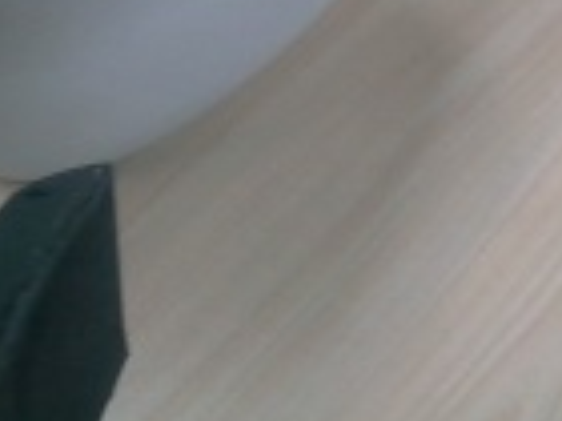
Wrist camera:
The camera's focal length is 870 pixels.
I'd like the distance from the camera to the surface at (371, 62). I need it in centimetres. 29.5 centimetres
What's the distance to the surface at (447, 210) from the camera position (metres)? 0.279 metres
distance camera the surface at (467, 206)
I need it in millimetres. 281 millimetres
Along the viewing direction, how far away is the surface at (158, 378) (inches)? 9.7 inches
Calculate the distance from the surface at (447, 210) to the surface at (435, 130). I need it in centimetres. 2.9 centimetres
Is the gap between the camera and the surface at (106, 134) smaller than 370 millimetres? yep
